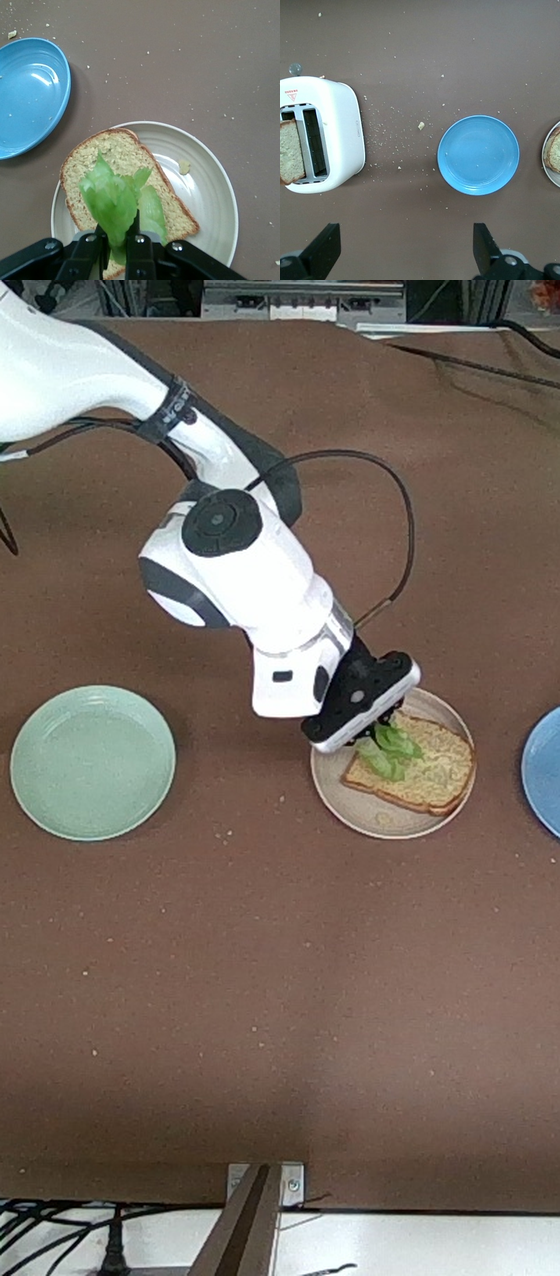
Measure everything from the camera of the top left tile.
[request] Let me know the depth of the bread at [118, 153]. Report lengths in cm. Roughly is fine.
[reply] about 25 cm
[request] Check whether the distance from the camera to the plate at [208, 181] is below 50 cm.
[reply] yes
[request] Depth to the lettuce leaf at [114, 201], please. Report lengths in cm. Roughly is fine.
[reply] about 11 cm
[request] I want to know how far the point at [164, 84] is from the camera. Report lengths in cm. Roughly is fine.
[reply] about 30 cm
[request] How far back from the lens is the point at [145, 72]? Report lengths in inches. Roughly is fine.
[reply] about 12 in
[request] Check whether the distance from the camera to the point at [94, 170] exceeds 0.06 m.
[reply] yes
